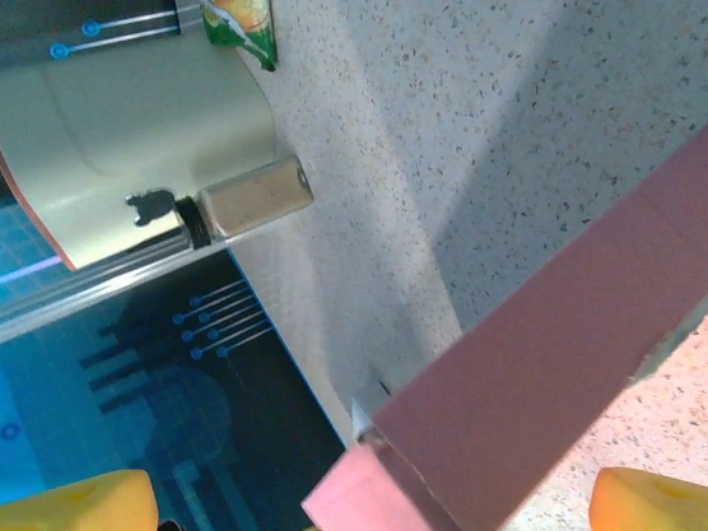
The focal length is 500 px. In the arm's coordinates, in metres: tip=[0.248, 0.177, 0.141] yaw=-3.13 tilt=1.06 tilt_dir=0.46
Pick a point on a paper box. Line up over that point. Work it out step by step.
Paper box: pixel (455, 452)
Going straight down, the gripper lands at: (372, 495)
Gap right in the image ~ 0.006 m
Gap up in the image ~ 0.015 m
Image right, in the arm's axes = (cos(yaw), sin(yaw)) = (cos(-3.13), sin(-3.13)) = (-1.000, -0.012)
Image up, in the arm's axes = (-sin(yaw), cos(yaw)) = (0.012, -1.000)
Move = gap right * image right + gap up * image up = 0.006 * (-1.000, -0.012) + 0.015 * (0.012, -1.000) = (-0.006, -0.015) m
Goal = tip + move = (0.248, 0.177) + (-0.006, -0.015) = (0.242, 0.162) m
Length of the move = sqrt((-0.006)**2 + (-0.015)**2) = 0.016 m
Lined up before moving (within 0.02 m)? 0.016 < 0.02, so yes
